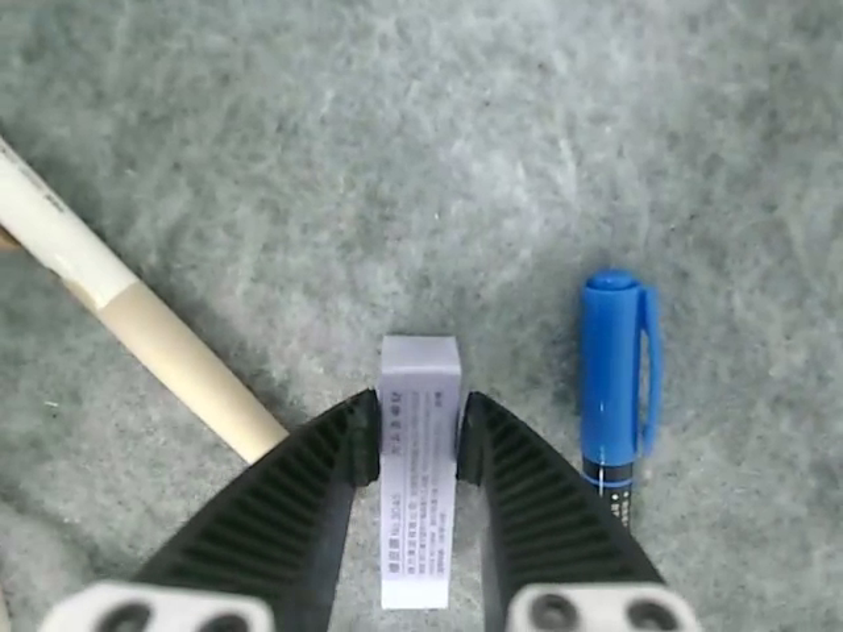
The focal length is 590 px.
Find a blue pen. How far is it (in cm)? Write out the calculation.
Location: (617, 382)
Opposite edges: (580, 396), (660, 397)
Size in pixels = sqrt((660 - 580)^2 + (397 - 396)^2) = 80 px
Physical size: about 1.7 cm
Distance = focal length * physical size / size in pixels = 590 * 1.7 / 80 = 12.5 cm
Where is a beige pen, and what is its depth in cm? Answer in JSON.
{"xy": [146, 342], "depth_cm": 11.9}
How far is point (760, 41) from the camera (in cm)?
11.6
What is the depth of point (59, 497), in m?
0.138
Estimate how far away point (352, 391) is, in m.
0.133
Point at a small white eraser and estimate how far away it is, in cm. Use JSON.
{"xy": [422, 500], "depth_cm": 12.5}
